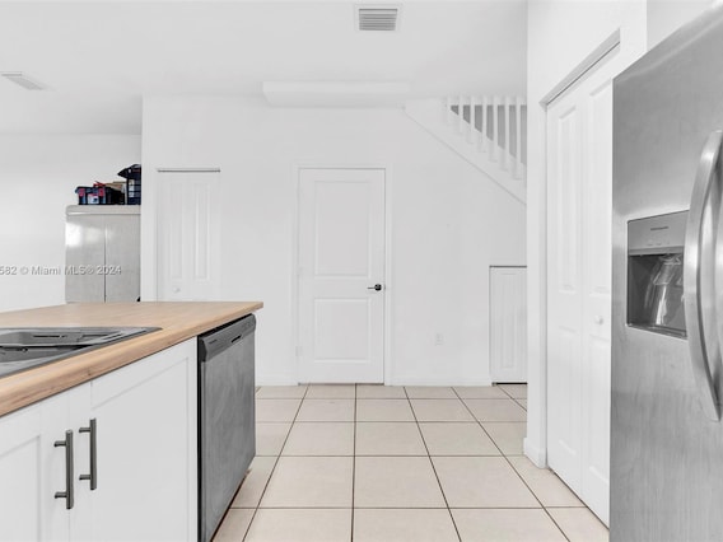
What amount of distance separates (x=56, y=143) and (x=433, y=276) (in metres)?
4.88

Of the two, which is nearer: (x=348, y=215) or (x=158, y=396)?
(x=158, y=396)

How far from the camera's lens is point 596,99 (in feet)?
6.51

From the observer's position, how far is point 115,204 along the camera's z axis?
474 centimetres

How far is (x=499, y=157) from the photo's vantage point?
4.27 metres

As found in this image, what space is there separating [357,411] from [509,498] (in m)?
1.57

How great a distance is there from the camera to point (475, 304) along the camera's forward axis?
4.31 m

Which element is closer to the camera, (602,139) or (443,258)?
(602,139)

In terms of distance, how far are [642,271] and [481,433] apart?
6.94 ft

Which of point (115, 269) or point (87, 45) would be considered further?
point (115, 269)

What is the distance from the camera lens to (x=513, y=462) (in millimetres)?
2552

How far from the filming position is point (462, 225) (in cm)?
430

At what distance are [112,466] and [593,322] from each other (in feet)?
6.26

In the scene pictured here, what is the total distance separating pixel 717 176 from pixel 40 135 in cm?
665

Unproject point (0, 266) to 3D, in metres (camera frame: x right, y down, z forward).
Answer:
(-4.38, -0.05, 5.33)

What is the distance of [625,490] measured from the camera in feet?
4.08

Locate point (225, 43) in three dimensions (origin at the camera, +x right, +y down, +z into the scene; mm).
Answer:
(-1006, -1689, 3246)

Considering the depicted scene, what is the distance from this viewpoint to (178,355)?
144cm

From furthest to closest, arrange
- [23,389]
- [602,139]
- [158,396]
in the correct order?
[602,139]
[158,396]
[23,389]

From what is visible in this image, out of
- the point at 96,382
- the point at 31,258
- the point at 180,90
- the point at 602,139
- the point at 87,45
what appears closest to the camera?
the point at 96,382

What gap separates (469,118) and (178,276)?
344cm

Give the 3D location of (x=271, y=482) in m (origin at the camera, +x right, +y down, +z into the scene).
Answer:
(-0.48, 1.13, 2.32)

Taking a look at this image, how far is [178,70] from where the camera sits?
3694mm
